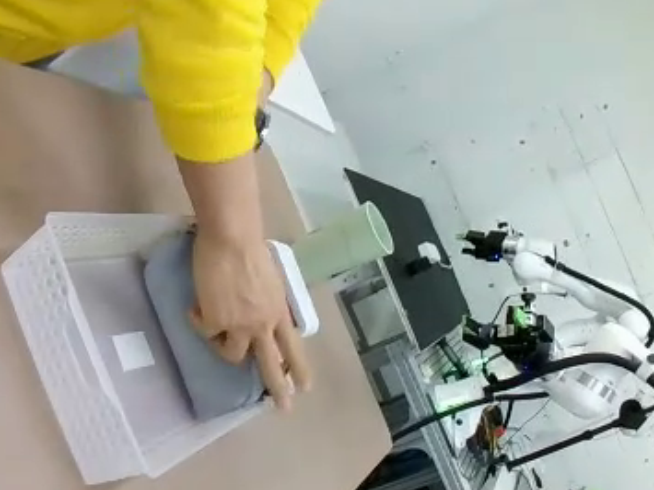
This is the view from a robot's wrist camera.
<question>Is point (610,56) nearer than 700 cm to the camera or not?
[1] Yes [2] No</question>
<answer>[1] Yes</answer>
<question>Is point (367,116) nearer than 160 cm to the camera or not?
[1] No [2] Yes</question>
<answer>[1] No</answer>
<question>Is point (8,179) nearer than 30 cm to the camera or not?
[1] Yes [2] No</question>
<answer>[2] No</answer>
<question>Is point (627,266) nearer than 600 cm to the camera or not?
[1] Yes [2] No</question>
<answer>[1] Yes</answer>
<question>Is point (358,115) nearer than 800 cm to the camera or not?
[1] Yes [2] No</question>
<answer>[1] Yes</answer>
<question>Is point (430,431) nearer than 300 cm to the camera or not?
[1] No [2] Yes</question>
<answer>[2] Yes</answer>
